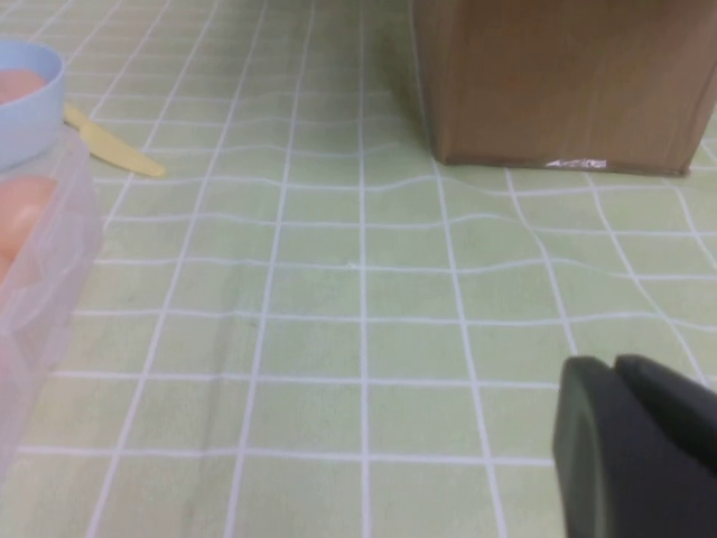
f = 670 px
Pixel column 176, row 323 — depth? Reply in plain English.
Answer: The range from the camera to pixel column 176, row 323 is 31.7 centimetres.
How far is pixel column 63, row 521 from where the picture was taken? Reply in plain English.
Answer: The range from the camera to pixel column 63, row 521 is 24.0 centimetres.
What distance is pixel column 532, row 27 from the camera at? Reply in plain English.
Answer: In camera coordinates, pixel column 532, row 27 has a depth of 37.1 centimetres.
What's the camera's distance to pixel column 100, row 289? Reply in plain English.
Answer: The distance between the camera and pixel column 100, row 289 comes out to 33.4 centimetres.
What's the spatial distance between pixel column 532, row 27 and pixel column 176, row 323? Reply in plain English.
Answer: The vector from pixel column 532, row 27 to pixel column 176, row 323 has a length of 24.6 centimetres.
Estimate the true distance between pixel column 100, row 289 and pixel column 63, row 521. Reply in plain English.
Answer: The distance from pixel column 100, row 289 to pixel column 63, row 521 is 12.6 centimetres.
